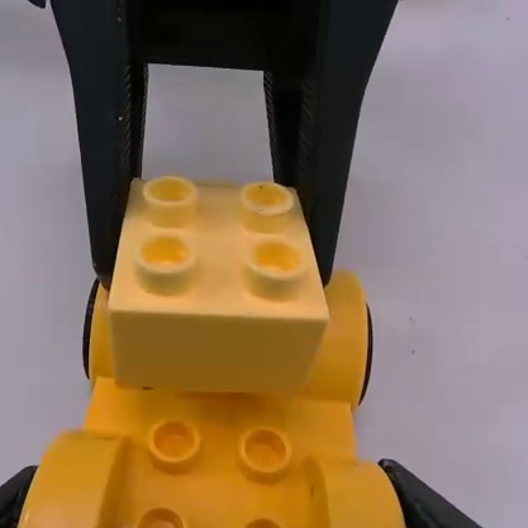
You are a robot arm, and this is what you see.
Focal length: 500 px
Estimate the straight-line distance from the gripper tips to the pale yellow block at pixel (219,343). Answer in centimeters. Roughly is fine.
approx. 3 centimeters
